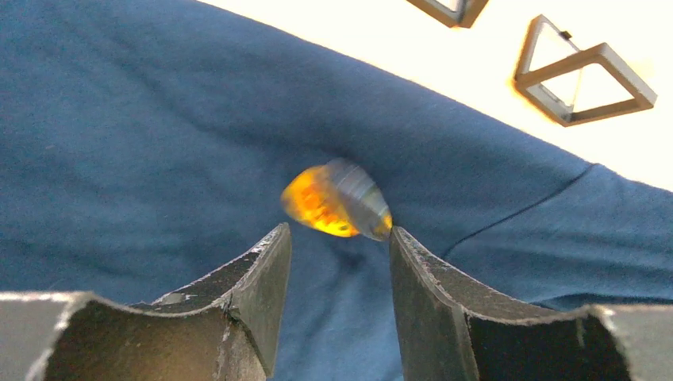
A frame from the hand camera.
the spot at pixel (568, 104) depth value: 30.5 cm
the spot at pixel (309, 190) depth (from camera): 16.6 cm
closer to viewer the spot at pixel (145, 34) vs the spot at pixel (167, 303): The spot at pixel (167, 303)
